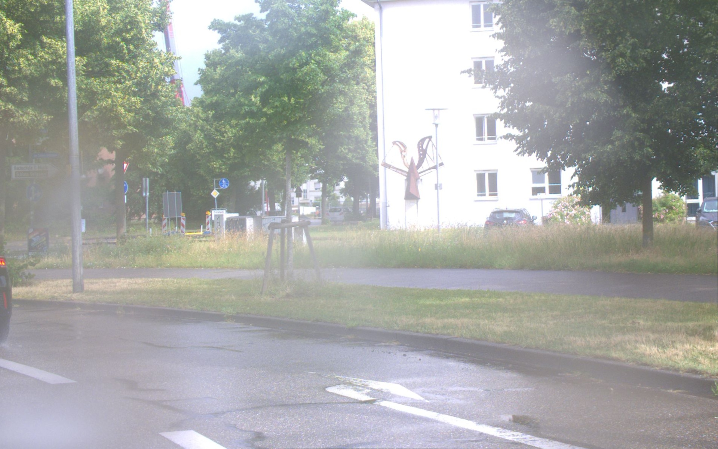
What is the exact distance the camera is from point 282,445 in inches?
321

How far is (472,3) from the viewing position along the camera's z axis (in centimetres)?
6209

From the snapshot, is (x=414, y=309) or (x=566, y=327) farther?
(x=414, y=309)

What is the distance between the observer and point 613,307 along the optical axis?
17338 millimetres

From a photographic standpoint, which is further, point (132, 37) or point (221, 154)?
point (221, 154)

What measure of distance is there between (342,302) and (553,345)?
7000 mm

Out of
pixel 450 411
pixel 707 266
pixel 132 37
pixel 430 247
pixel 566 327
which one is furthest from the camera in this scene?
pixel 430 247

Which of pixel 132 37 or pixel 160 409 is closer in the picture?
pixel 160 409

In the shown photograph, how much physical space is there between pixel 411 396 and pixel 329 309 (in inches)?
315

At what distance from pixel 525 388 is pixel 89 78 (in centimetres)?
1741

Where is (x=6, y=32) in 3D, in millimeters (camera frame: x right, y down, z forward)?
(-6609, -3502, 24156)

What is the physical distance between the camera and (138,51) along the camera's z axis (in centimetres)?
2719

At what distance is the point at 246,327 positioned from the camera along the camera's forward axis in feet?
57.6

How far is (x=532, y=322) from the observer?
15501 mm

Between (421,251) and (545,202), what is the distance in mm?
33457

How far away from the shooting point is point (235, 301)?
64.7 feet

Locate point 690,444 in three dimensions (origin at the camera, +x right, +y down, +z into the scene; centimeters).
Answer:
(214, 143, 820)

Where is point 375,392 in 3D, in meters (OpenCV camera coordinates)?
(0.16, 1.44, 10.77)

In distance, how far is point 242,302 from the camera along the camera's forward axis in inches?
776

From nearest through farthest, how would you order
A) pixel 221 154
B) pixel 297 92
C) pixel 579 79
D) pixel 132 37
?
pixel 297 92, pixel 579 79, pixel 132 37, pixel 221 154

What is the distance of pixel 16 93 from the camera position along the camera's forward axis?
24491 millimetres

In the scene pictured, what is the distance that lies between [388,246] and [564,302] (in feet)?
36.3

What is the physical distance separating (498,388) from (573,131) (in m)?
16.4
